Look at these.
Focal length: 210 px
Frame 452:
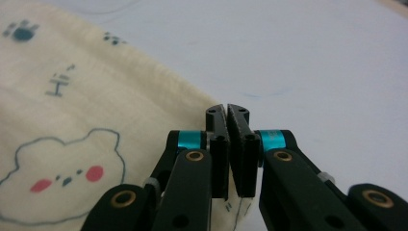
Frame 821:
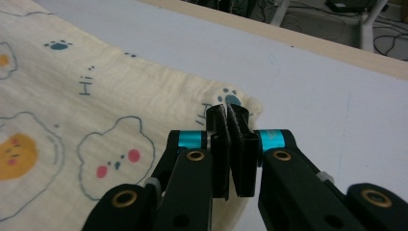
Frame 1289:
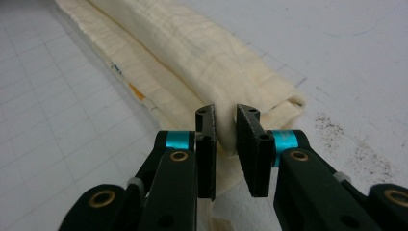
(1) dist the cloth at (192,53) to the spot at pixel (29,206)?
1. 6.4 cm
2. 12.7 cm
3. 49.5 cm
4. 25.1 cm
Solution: 2
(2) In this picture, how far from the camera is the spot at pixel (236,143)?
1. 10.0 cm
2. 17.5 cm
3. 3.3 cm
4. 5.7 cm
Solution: 1
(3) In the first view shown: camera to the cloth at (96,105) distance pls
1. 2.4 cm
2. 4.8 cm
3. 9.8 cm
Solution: 3
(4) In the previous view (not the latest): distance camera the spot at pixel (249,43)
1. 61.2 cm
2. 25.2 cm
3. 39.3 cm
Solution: 2
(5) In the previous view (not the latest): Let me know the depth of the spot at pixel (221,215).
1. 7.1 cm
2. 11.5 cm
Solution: 2
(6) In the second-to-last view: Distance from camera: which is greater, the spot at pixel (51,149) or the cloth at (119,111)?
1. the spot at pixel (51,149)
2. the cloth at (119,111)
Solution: 2
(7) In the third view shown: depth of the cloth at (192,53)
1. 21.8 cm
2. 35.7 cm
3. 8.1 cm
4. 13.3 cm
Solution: 4
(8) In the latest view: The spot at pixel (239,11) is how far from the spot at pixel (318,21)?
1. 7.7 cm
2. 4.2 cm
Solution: 1
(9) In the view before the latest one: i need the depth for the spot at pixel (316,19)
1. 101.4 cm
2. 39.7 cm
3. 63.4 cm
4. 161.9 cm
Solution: 4
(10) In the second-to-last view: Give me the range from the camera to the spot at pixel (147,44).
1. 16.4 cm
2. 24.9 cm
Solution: 2
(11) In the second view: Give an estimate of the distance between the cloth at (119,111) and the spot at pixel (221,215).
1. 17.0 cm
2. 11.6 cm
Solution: 2
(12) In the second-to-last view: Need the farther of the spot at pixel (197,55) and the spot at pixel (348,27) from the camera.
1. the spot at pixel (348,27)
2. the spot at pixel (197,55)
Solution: 1
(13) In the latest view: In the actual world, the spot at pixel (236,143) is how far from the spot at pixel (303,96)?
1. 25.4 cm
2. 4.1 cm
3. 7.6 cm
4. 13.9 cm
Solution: 3
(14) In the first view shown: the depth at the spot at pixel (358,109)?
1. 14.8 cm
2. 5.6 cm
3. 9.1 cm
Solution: 1
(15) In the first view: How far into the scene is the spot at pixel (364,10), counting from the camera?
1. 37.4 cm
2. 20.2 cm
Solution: 2
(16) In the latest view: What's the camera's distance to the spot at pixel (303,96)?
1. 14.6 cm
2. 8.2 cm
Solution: 1
